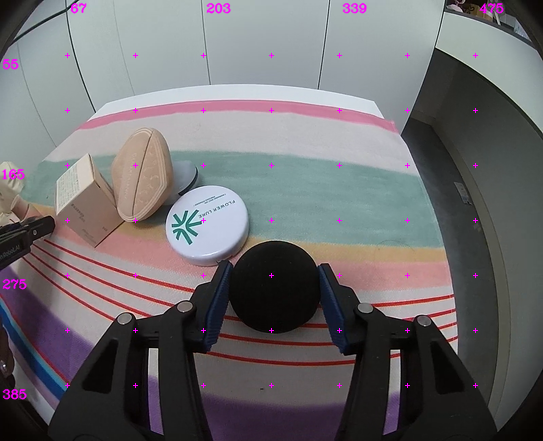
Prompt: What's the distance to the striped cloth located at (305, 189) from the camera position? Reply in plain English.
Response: The striped cloth located at (305, 189) sits 16.2cm from the camera.

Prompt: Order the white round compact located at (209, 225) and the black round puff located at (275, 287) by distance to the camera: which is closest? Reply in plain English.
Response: When the white round compact located at (209, 225) and the black round puff located at (275, 287) are compared by distance to the camera, the closer is the black round puff.

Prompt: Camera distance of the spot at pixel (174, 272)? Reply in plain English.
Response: The picture puts the spot at pixel (174, 272) at a depth of 12.2cm.

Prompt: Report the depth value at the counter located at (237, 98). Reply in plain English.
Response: The counter located at (237, 98) sits 24.9cm from the camera.

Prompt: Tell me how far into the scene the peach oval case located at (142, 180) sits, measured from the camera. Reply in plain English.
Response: The camera sees the peach oval case located at (142, 180) at a depth of 11.5cm.

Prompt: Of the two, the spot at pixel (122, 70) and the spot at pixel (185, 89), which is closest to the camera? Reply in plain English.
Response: Weighing the spot at pixel (122, 70) against the spot at pixel (185, 89) for camera distance, the nearer is the spot at pixel (185, 89).

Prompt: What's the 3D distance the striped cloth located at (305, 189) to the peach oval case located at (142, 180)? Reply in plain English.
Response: Straight-line distance, the striped cloth located at (305, 189) to the peach oval case located at (142, 180): 12.0cm.

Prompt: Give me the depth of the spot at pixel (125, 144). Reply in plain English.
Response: The z-distance from the camera to the spot at pixel (125, 144) is 11.8cm.

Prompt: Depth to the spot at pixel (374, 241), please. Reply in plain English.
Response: The distance between the lens and the spot at pixel (374, 241) is 13.8cm.

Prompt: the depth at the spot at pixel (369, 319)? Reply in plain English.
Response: The spot at pixel (369, 319) lies at roughly 6.2cm from the camera.

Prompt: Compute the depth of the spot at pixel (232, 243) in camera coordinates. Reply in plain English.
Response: In camera coordinates, the spot at pixel (232, 243) has a depth of 11.9cm.

